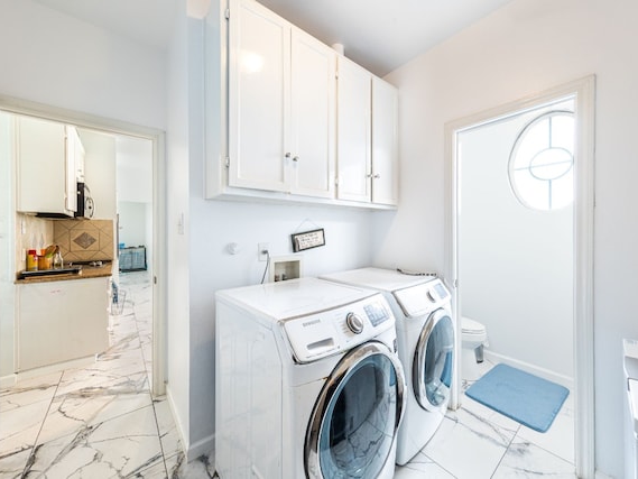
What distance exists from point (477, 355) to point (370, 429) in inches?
72.8

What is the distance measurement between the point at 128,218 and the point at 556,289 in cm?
1039

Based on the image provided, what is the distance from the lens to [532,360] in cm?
232

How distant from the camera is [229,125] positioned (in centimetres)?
125

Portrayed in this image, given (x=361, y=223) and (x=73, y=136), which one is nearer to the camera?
(x=361, y=223)

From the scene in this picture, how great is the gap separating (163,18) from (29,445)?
8.84 ft

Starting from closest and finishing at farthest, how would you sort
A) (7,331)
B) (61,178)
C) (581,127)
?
(581,127) → (7,331) → (61,178)

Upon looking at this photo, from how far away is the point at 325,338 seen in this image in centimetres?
96

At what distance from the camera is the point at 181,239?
160 centimetres

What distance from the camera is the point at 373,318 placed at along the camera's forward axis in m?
1.17

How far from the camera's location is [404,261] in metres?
2.13

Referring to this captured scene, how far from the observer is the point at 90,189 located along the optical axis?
3.73m

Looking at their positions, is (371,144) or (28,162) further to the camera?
(28,162)

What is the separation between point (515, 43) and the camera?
1.55 meters

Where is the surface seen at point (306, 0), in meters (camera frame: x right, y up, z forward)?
(-0.07, 1.38, 1.54)

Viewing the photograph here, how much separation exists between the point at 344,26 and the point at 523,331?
2.83 metres

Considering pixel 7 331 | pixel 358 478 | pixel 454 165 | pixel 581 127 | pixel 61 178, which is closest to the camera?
pixel 358 478

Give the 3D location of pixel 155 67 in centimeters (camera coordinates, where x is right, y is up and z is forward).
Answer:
(-123, 129, 200)

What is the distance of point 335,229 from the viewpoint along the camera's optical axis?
2.12 m

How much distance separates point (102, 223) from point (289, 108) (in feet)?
12.3

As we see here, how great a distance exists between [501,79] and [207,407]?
8.43ft

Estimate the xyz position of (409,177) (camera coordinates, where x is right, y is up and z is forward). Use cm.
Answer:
(71, 48, 208)

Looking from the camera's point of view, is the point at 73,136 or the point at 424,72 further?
the point at 73,136
